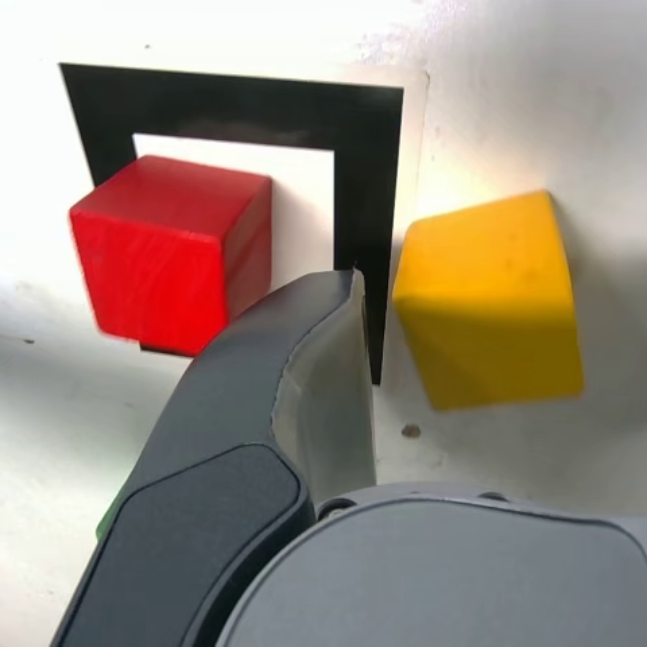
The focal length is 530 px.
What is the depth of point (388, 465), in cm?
22.7
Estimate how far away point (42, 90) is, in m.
0.152
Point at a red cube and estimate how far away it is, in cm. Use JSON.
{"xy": [174, 235], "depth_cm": 12.6}
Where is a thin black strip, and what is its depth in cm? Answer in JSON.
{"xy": [116, 101], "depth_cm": 15.0}
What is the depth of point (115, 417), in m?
0.242
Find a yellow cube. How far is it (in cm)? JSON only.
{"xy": [483, 297], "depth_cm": 11.8}
